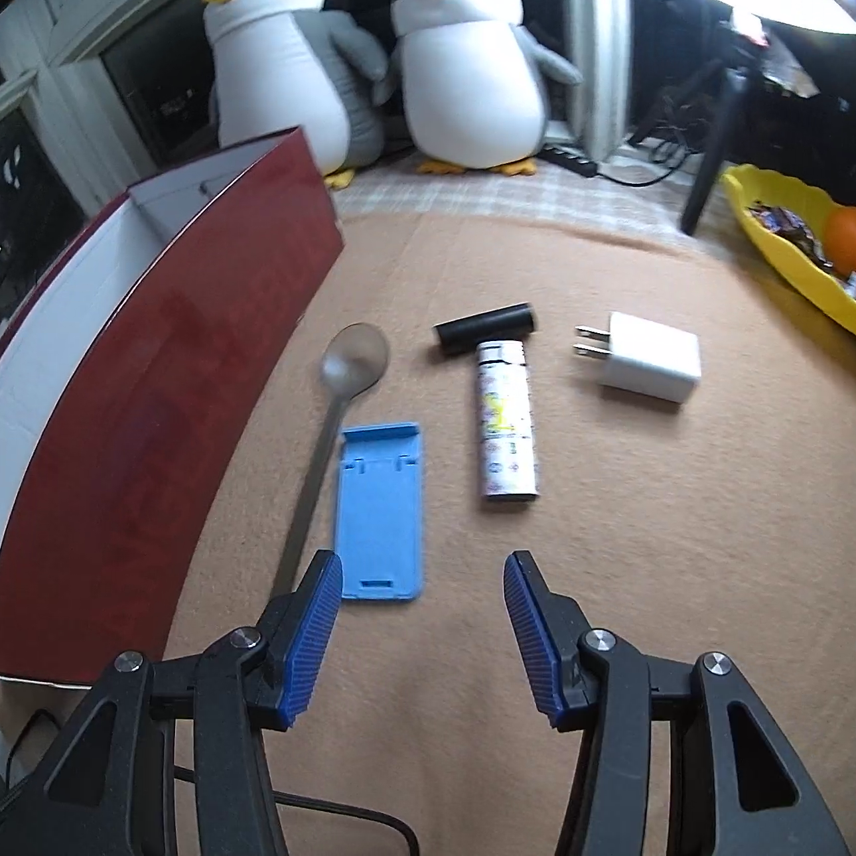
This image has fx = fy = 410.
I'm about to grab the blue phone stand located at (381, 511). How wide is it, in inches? I'd estimate 1.5 in.
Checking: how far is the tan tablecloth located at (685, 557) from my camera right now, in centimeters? Roughly 14.7 cm from the viewpoint.
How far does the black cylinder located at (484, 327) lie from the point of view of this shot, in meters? Estimated at 0.200 m.
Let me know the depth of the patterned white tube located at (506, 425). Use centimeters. 17.7 cm or so.
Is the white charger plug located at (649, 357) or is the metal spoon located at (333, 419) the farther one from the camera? The metal spoon lies farther out.
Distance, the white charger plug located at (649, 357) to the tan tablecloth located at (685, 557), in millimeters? They're about 93 mm apart.
